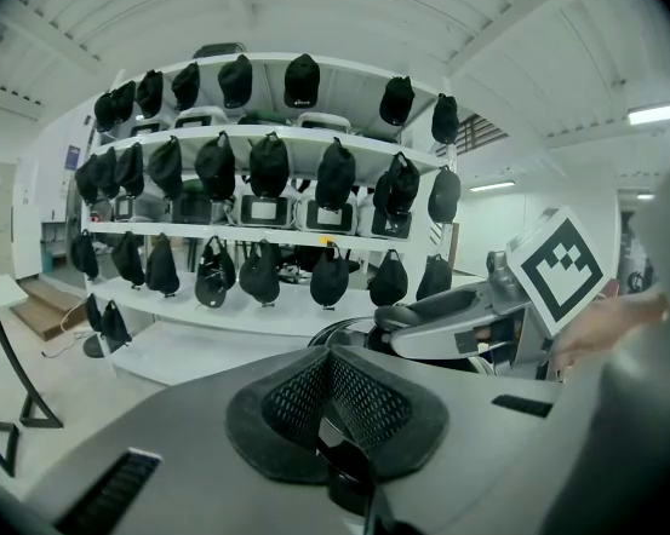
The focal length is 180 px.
### Which has the larger depth value, pixel [293, 333] or pixel [404, 260]?
(1) pixel [404, 260] (2) pixel [293, 333]
1

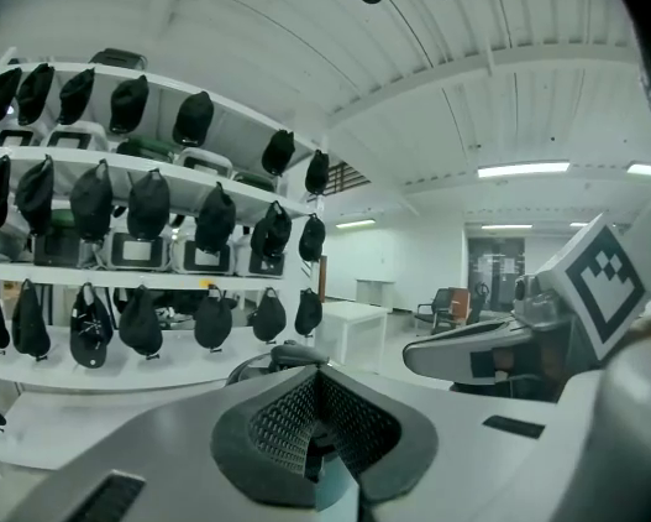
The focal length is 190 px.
### Which has the larger depth value, pixel [431, 116] or pixel [314, 193]?
(1) pixel [314, 193] (2) pixel [431, 116]
2

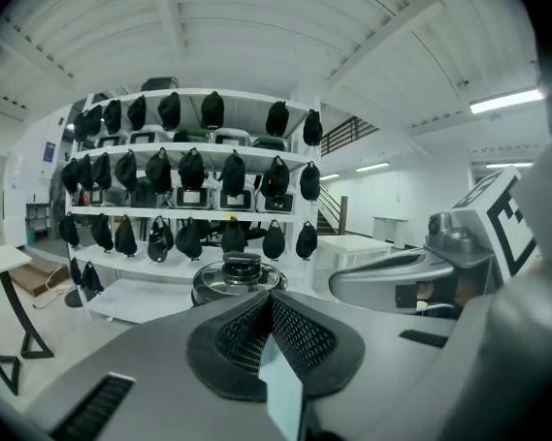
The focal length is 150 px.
### Which has the larger depth value, pixel [150, 236] or pixel [378, 191]?
(1) pixel [150, 236] (2) pixel [378, 191]
2

